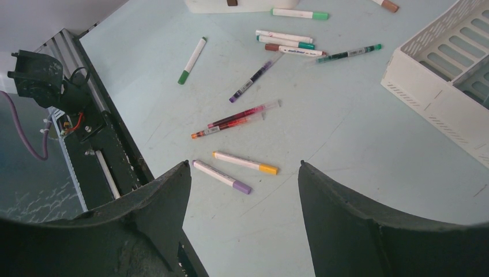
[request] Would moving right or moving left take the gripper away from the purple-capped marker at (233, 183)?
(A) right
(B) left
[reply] A
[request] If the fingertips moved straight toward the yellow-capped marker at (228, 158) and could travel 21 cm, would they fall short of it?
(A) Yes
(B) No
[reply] A
